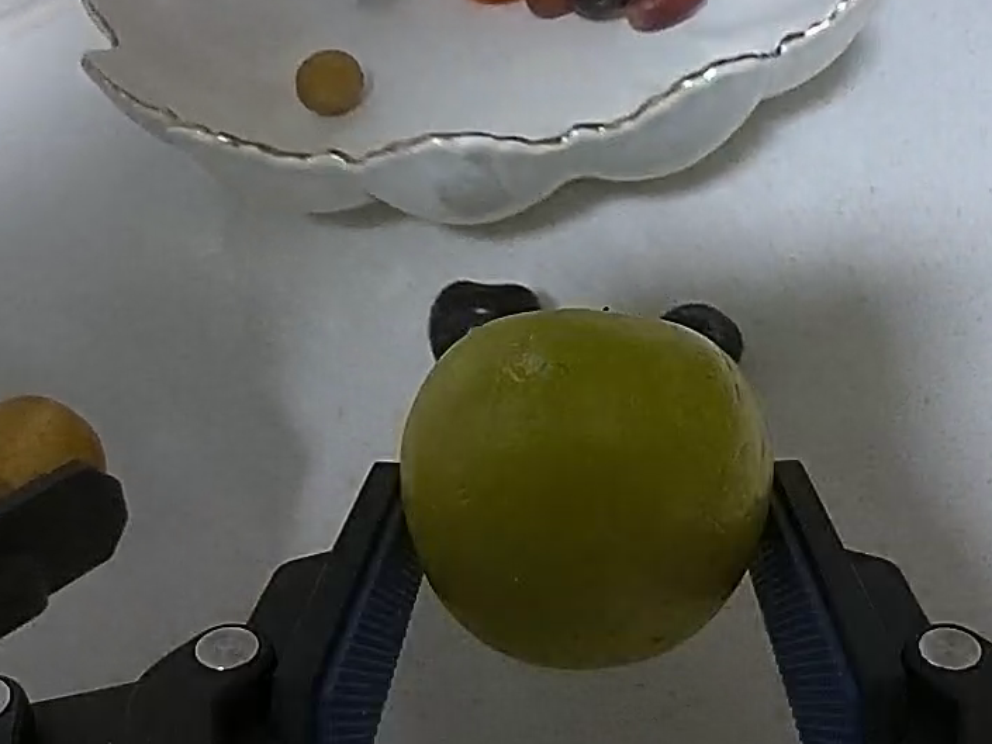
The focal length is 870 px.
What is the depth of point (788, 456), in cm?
20.1
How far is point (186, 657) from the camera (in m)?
0.07
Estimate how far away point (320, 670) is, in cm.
7.6
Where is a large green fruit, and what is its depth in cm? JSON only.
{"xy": [584, 488], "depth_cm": 9.1}
